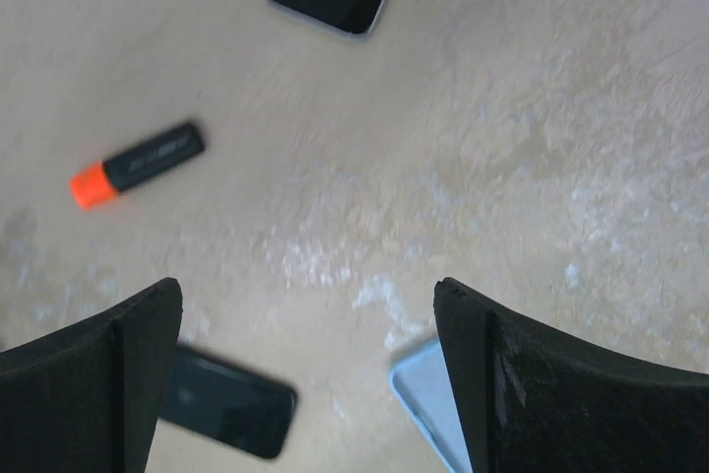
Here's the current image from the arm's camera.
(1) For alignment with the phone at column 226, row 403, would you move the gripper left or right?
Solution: left
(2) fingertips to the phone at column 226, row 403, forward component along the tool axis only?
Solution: 1.2in
